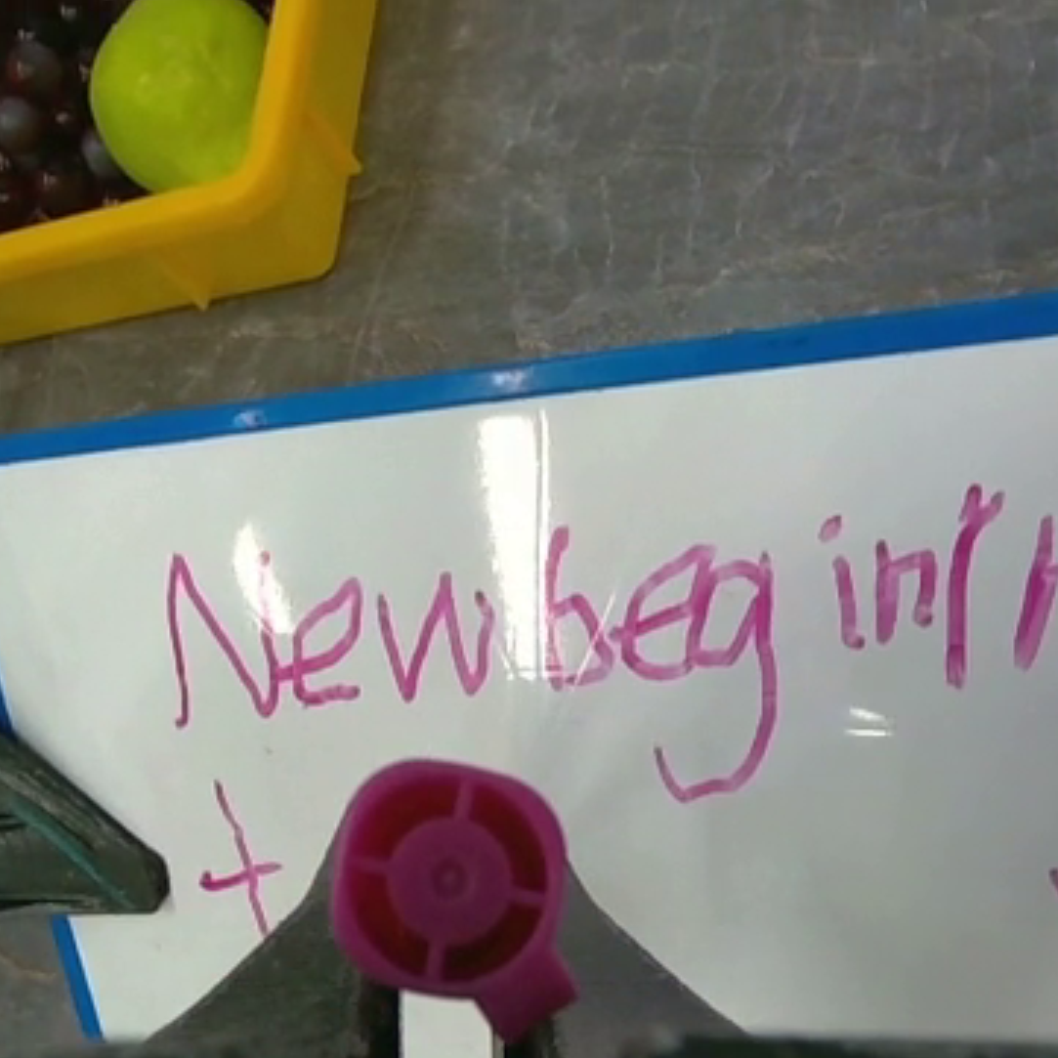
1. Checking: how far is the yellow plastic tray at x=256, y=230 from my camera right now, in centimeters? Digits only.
38.4
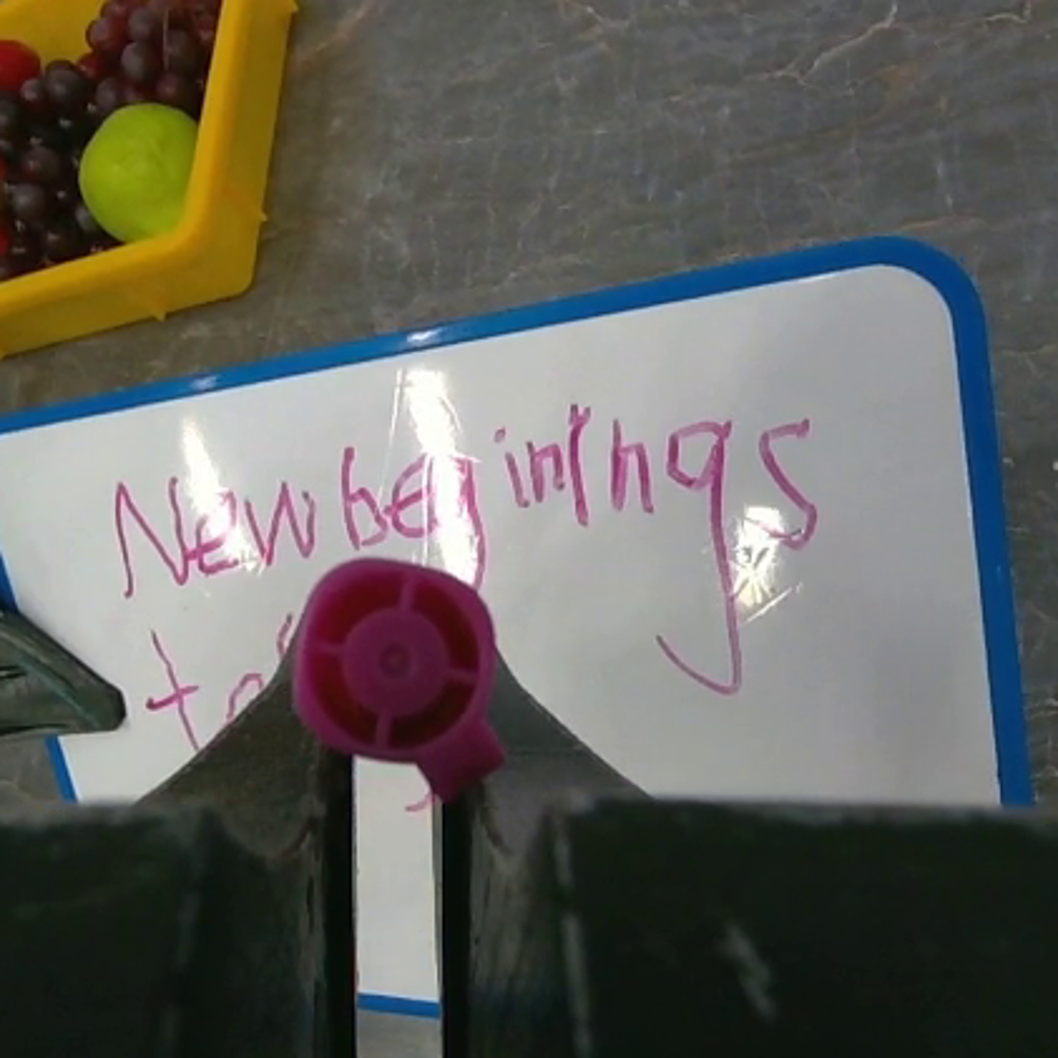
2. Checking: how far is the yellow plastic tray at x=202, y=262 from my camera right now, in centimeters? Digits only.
47.8
